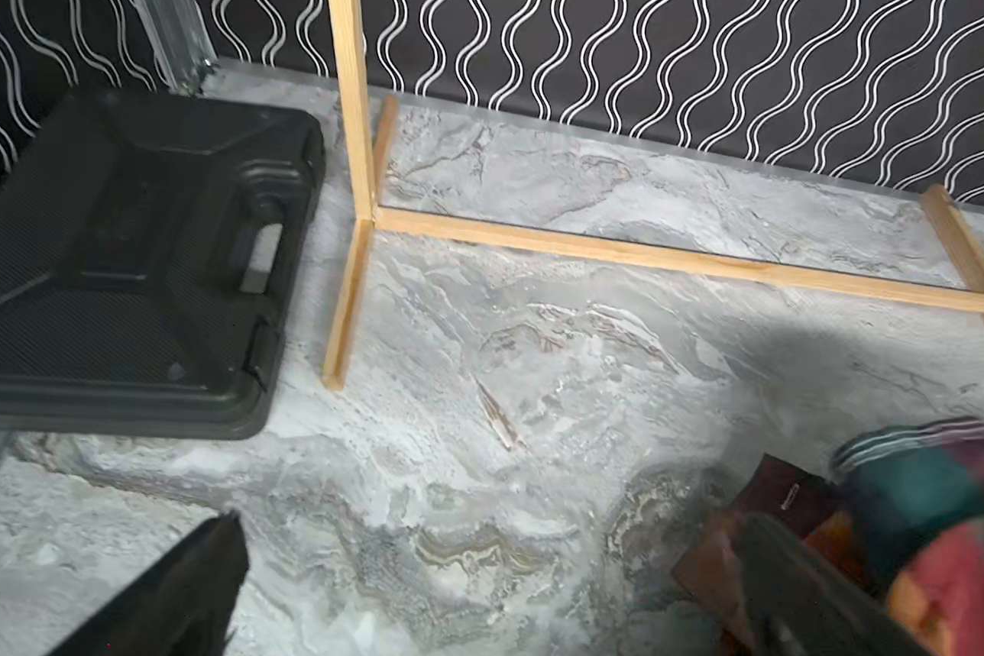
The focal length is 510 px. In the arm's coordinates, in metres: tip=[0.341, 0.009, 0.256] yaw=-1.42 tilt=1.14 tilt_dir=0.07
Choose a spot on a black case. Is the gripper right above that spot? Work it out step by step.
Black case: at (86, 324)
Where the gripper would land: (415, 638)
Offset right in the image ≈ -0.199 m
Offset up in the image ≈ 0.129 m
Image right, in the arm's axes = (cos(yaw), sin(yaw)) = (cos(-1.42), sin(-1.42)) = (0.150, -0.989)
Image up, in the arm's axes = (-sin(yaw), cos(yaw)) = (0.989, 0.150)
Move = offset right × image right + offset up × image up = -0.199 × (0.150, -0.989) + 0.129 × (0.989, 0.150) = (0.098, 0.216) m
Target = tip + move = (0.341, 0.009) + (0.098, 0.216) = (0.439, 0.225) m
Distance to move = √(0.098² + 0.216²) = 0.237 m
Lined up (within 0.02 m)? 0.237 ≥ 0.02, so no
